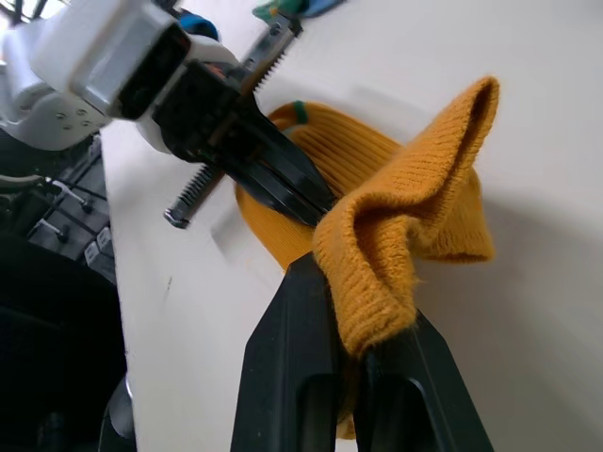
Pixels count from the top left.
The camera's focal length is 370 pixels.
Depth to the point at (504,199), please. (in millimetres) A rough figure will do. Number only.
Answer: 135
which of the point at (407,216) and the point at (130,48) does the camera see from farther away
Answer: point at (130,48)
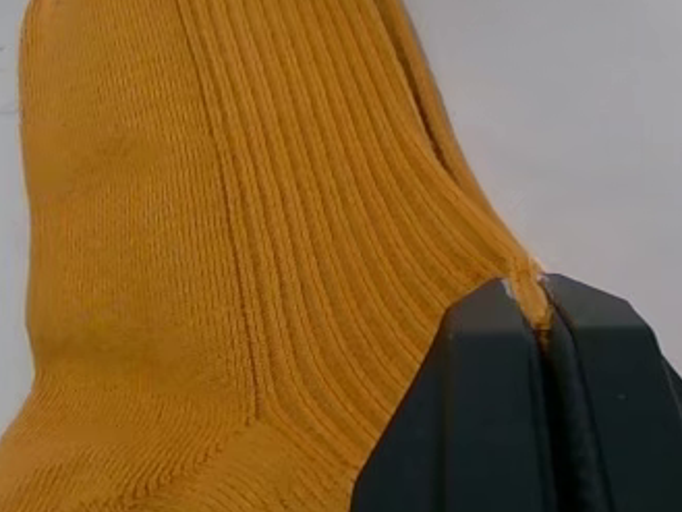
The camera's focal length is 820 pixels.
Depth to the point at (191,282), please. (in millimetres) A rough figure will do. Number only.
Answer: 136
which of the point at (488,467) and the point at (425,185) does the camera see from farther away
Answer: point at (425,185)
